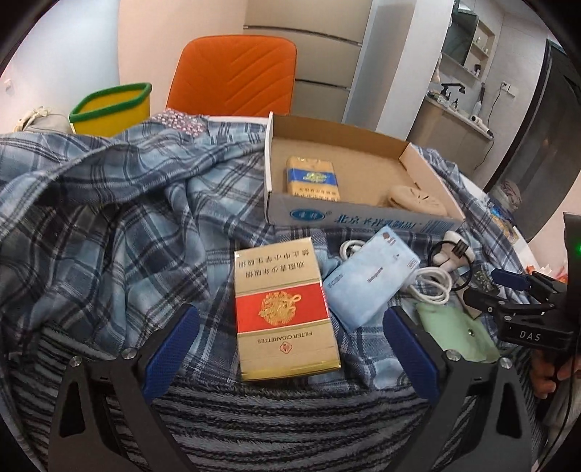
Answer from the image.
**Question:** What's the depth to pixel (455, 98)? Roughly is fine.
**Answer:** 1142 millimeters

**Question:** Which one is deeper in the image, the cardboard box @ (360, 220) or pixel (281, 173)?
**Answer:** pixel (281, 173)

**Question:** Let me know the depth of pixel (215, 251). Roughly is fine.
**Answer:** 175 millimeters

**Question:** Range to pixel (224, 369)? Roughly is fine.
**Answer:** 120 millimeters

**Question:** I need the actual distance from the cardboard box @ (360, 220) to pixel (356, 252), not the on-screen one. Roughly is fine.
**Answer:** 50 millimeters

